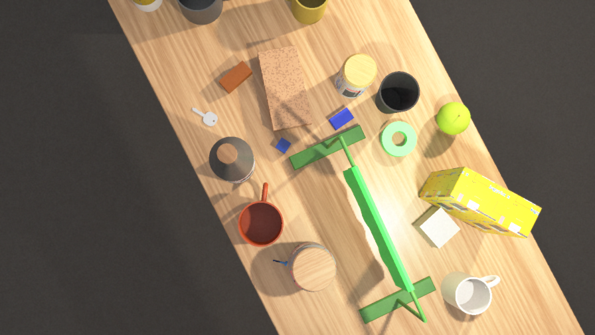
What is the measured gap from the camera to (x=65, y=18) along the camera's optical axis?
212.4cm

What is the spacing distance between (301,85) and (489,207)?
429 mm

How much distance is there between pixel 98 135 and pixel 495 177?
4.739 ft

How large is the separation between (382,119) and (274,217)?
29.7cm

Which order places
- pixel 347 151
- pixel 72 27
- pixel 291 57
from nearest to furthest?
1. pixel 347 151
2. pixel 291 57
3. pixel 72 27

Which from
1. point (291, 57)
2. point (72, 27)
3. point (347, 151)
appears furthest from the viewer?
point (72, 27)

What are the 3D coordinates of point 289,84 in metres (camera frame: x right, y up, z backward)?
(-0.015, 0.166, -1.166)

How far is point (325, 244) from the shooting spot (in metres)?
1.186

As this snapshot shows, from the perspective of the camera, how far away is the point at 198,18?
1.153 meters

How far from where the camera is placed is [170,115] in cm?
118.3

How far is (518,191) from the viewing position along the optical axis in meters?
2.180

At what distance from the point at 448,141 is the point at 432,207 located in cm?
14.2

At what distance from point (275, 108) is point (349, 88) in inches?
6.14

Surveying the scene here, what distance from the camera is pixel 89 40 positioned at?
6.968 feet

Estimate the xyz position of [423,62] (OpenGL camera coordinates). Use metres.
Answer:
(0.262, 0.218, -1.218)

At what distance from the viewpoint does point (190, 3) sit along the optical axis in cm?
119.4

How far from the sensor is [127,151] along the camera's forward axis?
2.109 meters

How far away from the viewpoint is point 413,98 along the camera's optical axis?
3.707 ft

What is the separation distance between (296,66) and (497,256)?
0.565 m

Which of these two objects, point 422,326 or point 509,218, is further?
point 422,326

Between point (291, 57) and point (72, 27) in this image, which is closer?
point (291, 57)

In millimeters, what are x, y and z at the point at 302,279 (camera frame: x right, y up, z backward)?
(9, -204, -1069)

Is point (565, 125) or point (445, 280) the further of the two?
point (565, 125)
